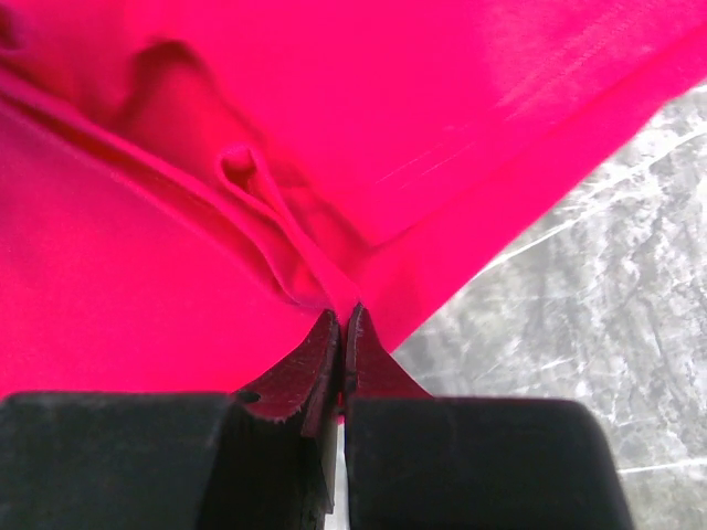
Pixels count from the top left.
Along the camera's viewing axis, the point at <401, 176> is eighteen centimetres out.
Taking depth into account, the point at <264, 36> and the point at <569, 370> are twenty-one centimetres apart.
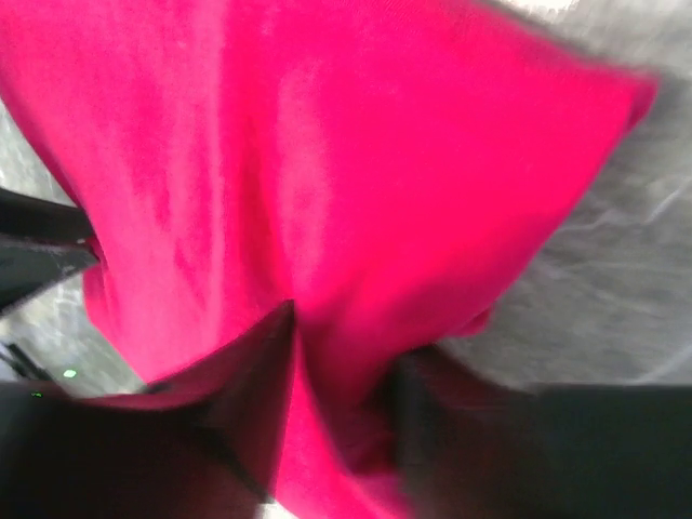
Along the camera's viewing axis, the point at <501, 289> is eleven centimetres out.
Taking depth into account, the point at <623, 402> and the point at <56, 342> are fifty-seven centimetres apart.
